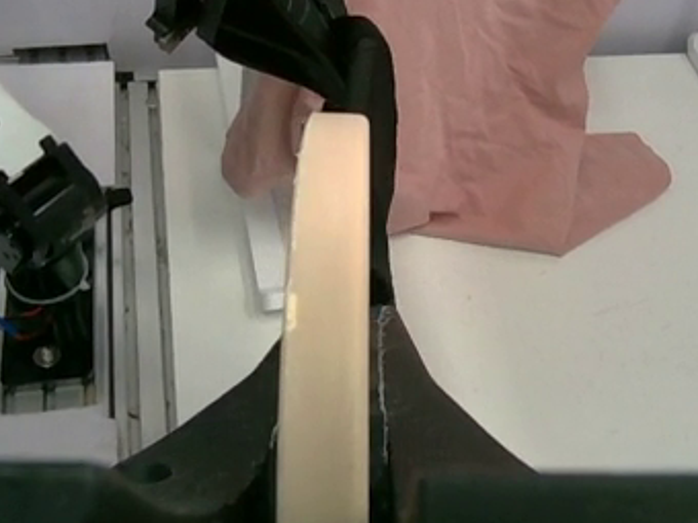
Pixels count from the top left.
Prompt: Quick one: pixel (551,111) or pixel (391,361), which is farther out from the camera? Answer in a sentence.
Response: Pixel (551,111) is further.

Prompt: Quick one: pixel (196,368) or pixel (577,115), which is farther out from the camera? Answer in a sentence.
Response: Pixel (577,115) is further.

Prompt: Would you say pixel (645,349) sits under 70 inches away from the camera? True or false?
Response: true

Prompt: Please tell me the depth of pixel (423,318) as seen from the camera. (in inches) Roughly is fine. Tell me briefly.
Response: 28 inches or so.

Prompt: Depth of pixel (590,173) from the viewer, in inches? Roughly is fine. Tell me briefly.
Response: Roughly 32 inches from the viewpoint.

